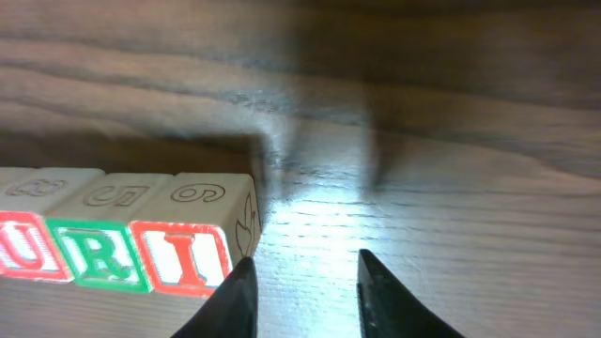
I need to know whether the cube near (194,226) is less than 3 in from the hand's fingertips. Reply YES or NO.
YES
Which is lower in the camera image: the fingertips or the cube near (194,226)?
the fingertips
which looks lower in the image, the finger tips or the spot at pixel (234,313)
the spot at pixel (234,313)
